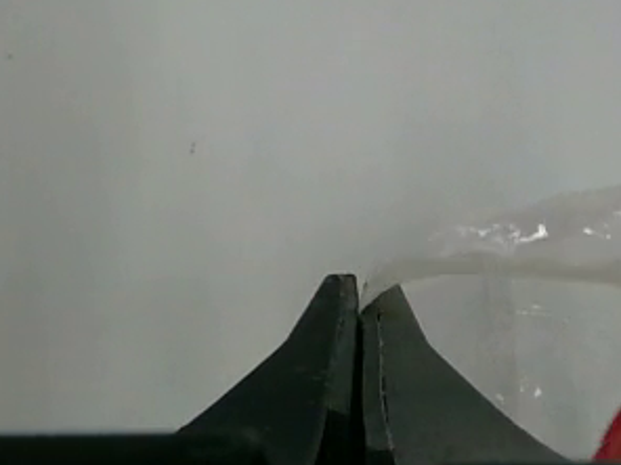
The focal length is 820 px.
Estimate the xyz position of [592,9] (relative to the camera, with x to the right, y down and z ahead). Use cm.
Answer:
(16.4, -13.0, 46.2)

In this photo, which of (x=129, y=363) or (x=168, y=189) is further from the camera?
(x=168, y=189)

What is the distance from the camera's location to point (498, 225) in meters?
0.399

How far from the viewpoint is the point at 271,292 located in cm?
36.0

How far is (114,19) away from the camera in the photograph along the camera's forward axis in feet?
1.213

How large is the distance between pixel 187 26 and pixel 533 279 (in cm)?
20.5

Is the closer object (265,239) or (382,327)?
(382,327)

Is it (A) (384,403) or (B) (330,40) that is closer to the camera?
(A) (384,403)

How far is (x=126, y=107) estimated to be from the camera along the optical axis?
361 millimetres

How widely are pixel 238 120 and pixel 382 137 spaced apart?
0.071m

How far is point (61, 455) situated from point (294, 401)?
56mm

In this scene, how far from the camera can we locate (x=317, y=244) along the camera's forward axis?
14.63 inches

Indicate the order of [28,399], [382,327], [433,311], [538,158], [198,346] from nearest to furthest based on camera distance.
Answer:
[382,327] → [28,399] → [198,346] → [433,311] → [538,158]

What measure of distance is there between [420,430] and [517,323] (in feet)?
1.046

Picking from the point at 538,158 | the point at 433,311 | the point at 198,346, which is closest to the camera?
the point at 198,346

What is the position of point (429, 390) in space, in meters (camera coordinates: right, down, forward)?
(0.014, 0.018, 0.094)

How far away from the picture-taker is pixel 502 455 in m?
0.076

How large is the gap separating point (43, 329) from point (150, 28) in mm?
142

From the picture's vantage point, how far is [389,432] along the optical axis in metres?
0.082

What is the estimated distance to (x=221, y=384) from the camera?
1.126ft

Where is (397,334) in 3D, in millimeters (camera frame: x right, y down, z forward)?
(12, 14, 115)

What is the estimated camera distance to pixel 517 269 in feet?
1.295

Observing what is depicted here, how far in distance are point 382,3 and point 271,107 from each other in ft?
0.292
